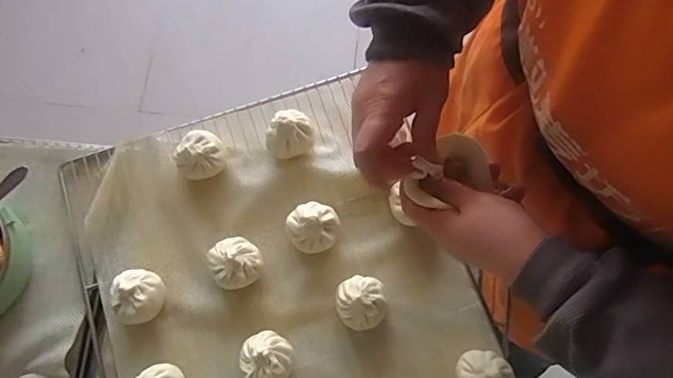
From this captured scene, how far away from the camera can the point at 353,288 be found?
0.508 meters

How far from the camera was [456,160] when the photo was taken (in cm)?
43.5

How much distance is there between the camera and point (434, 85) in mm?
392

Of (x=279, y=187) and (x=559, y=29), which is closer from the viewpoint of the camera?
(x=559, y=29)

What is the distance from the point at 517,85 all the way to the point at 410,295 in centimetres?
23.4

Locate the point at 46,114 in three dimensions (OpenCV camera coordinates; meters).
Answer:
(-0.860, -0.221, 1.528)

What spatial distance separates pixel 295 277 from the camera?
0.544 metres

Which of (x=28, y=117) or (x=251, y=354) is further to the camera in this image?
(x=28, y=117)

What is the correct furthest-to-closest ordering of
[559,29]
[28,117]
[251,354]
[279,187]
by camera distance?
1. [28,117]
2. [279,187]
3. [251,354]
4. [559,29]

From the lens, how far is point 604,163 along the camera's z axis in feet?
0.973

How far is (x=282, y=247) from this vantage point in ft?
1.811

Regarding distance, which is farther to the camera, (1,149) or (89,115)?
(89,115)

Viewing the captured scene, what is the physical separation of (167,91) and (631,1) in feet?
4.991

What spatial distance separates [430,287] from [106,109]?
52.46 inches

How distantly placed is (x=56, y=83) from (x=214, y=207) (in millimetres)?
1211

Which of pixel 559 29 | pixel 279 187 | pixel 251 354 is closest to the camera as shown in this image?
pixel 559 29

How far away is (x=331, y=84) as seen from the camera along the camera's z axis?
614 mm

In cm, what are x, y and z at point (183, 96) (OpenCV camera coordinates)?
(-47.8, -29.0, 160.7)

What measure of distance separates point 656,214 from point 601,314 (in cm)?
7.0

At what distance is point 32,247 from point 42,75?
1.139m

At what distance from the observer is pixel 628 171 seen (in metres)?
0.278

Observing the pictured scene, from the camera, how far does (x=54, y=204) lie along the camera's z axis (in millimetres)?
593

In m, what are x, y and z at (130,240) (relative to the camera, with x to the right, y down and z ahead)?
(-0.224, 0.056, 0.562)
